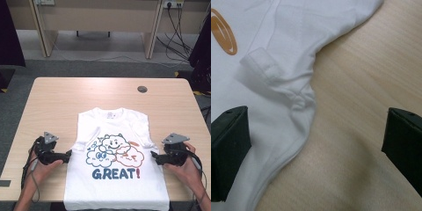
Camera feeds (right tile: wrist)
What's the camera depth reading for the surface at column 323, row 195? 3.9 inches
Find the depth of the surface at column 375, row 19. 7.0 inches
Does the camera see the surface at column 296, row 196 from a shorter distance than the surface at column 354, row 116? yes
